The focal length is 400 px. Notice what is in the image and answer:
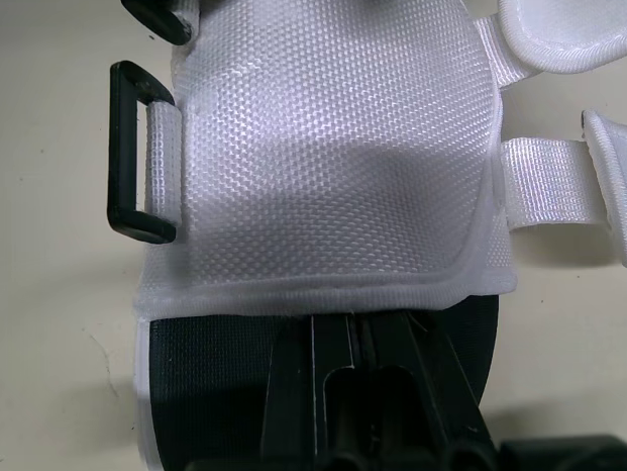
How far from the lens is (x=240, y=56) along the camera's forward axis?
84 mm

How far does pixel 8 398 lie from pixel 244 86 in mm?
106

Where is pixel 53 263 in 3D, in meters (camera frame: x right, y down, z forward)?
(-0.070, 0.007, 0.105)

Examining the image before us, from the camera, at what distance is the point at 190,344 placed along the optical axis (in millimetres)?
93

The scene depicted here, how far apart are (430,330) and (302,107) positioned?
51 mm

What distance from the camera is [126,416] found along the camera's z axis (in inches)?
4.47

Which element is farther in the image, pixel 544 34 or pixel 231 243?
pixel 544 34

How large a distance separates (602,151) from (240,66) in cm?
10.6

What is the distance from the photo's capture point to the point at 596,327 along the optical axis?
0.14 meters

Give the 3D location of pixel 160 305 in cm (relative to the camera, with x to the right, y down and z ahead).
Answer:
(-3.3, 1.5, 8.5)

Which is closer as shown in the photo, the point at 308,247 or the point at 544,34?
the point at 308,247

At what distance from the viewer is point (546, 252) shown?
14.7 centimetres

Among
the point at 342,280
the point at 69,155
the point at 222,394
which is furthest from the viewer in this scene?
the point at 69,155

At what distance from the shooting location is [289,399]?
0.06m

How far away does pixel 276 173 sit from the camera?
0.08m

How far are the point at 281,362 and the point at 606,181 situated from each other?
111 mm

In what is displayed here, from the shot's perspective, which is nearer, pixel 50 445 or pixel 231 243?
pixel 231 243

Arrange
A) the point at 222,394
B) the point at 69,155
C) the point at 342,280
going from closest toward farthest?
the point at 342,280, the point at 222,394, the point at 69,155

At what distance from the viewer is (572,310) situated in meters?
0.14

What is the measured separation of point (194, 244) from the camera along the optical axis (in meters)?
0.08

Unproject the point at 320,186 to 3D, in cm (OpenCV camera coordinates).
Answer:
(0.1, -1.0, 7.9)

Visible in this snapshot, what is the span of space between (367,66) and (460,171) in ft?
0.11

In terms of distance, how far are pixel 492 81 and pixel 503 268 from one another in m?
0.05
